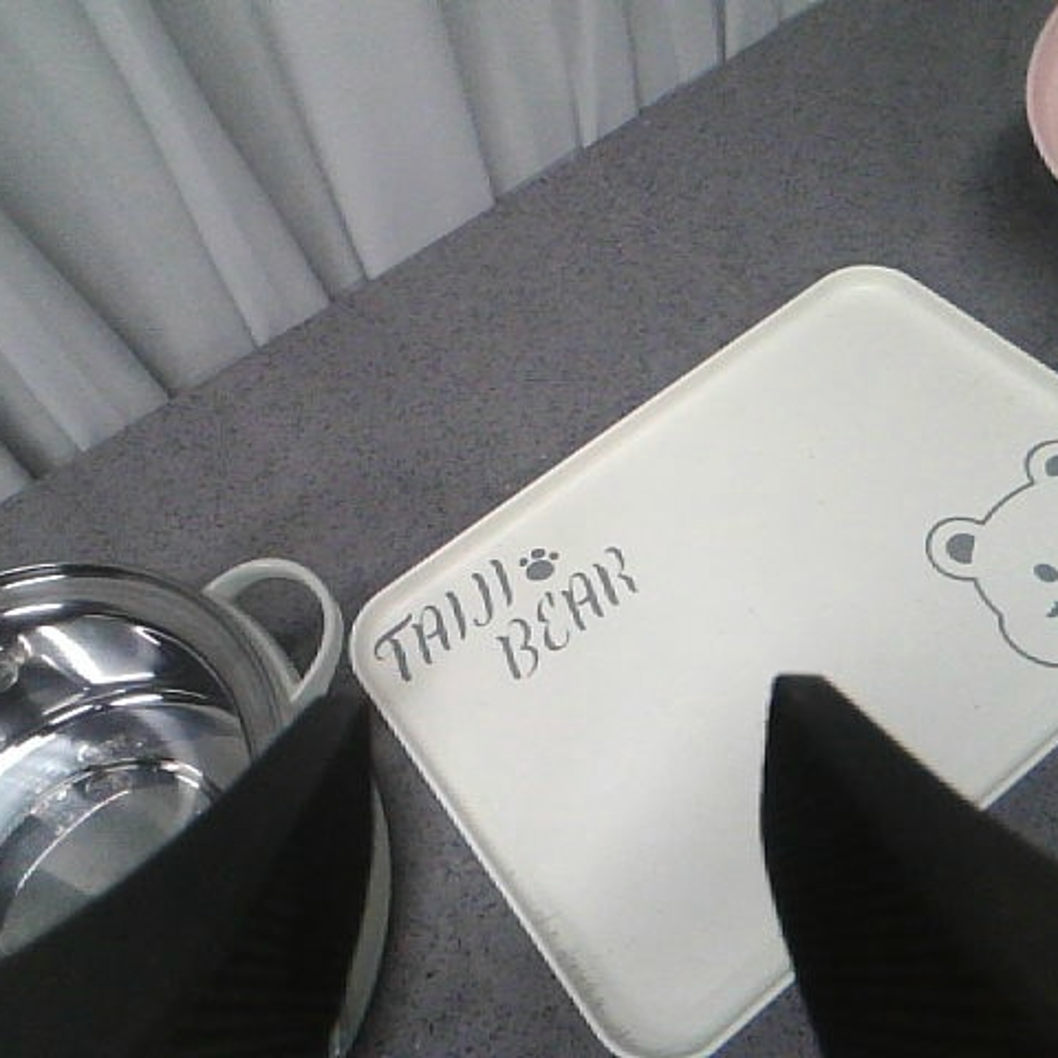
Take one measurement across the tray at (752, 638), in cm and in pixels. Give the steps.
Physical size: about 37.7 cm
Opposite edges: (490, 871), (1053, 373)
Apparent size = sqrt((1053 - 490)^2 + (871 - 373)^2) = 752 px
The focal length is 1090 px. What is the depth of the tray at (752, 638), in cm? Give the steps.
Depth = focal length * physical size / apparent size = 1090 * 37.7 / 752 = 54.6 cm
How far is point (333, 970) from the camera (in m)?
0.102
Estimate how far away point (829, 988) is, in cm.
10.0
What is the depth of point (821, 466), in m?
0.577
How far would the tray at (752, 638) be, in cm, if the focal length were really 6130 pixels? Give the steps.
Depth = focal length * physical size / apparent size = 6130 * 37.7 / 752 = 307.3 cm
